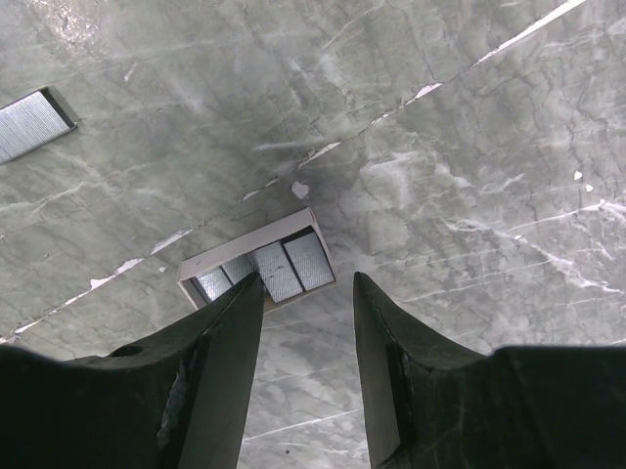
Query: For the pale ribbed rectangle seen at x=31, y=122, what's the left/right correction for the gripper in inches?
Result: Left 3.1 inches.
